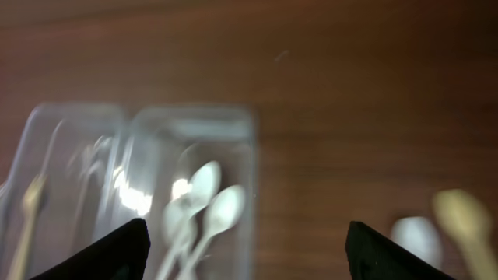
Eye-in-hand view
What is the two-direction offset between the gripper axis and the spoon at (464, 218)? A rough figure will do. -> right 24 cm, down 12 cm
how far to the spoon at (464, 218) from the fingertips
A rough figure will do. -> 30 cm
